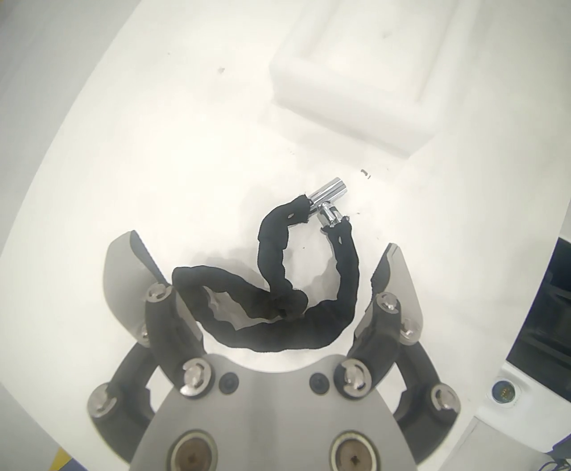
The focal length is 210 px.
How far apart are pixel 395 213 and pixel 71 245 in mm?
377

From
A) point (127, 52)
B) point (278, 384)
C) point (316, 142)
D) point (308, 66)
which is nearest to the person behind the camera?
point (278, 384)

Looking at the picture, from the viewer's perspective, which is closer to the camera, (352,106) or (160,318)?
(160,318)

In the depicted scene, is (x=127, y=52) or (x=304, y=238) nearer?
(x=304, y=238)

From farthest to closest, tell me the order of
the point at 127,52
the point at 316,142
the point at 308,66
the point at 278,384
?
the point at 127,52, the point at 316,142, the point at 308,66, the point at 278,384

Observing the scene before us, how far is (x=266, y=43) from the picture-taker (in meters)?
0.243

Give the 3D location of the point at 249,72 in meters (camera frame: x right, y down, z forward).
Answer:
(-0.033, -0.191, 0.242)

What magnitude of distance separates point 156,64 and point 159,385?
38.1cm

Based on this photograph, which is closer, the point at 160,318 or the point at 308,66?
the point at 160,318

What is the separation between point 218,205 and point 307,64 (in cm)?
16.0

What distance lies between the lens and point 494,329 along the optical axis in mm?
191

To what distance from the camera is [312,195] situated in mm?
213

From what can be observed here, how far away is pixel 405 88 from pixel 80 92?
0.413 meters

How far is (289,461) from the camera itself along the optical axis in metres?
0.046

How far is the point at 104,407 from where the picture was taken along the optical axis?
63 mm

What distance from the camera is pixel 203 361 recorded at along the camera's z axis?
0.207 feet

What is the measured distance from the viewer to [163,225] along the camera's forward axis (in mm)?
240

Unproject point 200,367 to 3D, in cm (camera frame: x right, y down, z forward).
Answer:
(-2.2, 3.9, 6.2)

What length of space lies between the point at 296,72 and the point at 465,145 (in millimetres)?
186

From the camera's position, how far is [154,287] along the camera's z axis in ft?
0.283

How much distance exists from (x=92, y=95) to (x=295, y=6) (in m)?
0.287

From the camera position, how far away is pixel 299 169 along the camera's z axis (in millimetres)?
227

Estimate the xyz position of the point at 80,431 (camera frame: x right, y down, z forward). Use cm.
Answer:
(-24.8, 24.7, 23.5)
